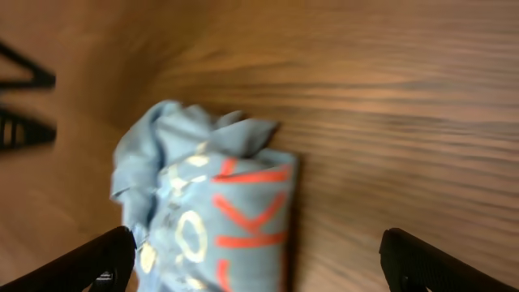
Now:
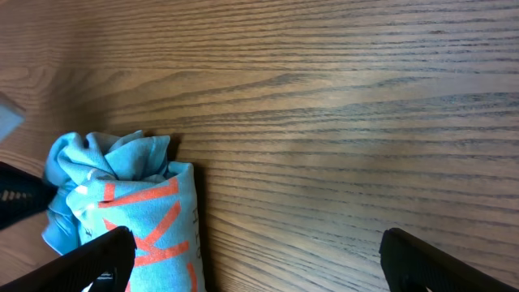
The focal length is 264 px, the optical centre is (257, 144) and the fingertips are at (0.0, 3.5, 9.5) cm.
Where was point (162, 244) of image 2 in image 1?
[266, 229]
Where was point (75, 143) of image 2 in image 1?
[179, 112]
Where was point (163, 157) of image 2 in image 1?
[261, 142]
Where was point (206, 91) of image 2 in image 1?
[316, 84]
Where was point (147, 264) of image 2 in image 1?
[250, 246]
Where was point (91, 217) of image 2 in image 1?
[194, 191]
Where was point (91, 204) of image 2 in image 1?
[202, 177]
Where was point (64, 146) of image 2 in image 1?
[164, 113]
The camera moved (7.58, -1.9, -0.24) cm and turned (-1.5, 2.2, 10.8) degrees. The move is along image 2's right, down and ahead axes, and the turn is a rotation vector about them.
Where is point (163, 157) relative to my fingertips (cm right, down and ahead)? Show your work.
Same point in image 1: (261, 142)
Lens distortion: small
With the camera's turn undone = (261, 142) rotated by (1.5, -2.2, -10.8) degrees = (250, 135)
Shift in x = 250 - 163 = 87 px
Pixels from centre = 250 - 257 = -7 px
Depth = (focal length * move right - pixels from centre * move ahead) / shift = (264 * 7.58 - (-7) * (-0.24)) / 87 = (2001.12 - 1.68) / 87 = 1999.44 / 87 = 23.0 cm
Right of the camera = (x - centre x) * depth / focal length = (163 - 257) * 23.0 / 264 = -8.2 cm
Down from the camera = (y - centre y) * depth / focal length = (157 - 144) * 23.0 / 264 = 1.1 cm
Offset = (right, down, depth) - fingertips = (-8.2, 1.1, 23.0) - (0.0, 3.5, 9.5) = (-8.2, -2.4, 13.5) cm
Would closing now pinch that exact spot? no
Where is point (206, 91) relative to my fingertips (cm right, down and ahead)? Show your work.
Same point in image 1: (316, 84)
Lens distortion: small
With the camera's turn undone = (316, 84) rotated by (1.5, -2.2, -10.8) degrees = (293, 68)
Shift in x = 293 - 206 = 87 px
Pixels from centre = 293 - 257 = 36 px
Depth = (focal length * move right - pixels from centre * move ahead) / shift = (264 * 7.58 - 36 * (-0.24)) / 87 = (2001.12 - (-8.64)) / 87 = 2009.76 / 87 = 23.1 cm
Right of the camera = (x - centre x) * depth / focal length = (206 - 257) * 23.1 / 264 = -4.5 cm
Down from the camera = (y - centre y) * depth / focal length = (91 - 144) * 23.1 / 264 = -4.6 cm
Offset = (right, down, depth) - fingertips = (-4.5, -4.6, 23.1) - (0.0, 3.5, 9.5) = (-4.5, -8.1, 13.6) cm
Would closing now pinch that exact spot? no
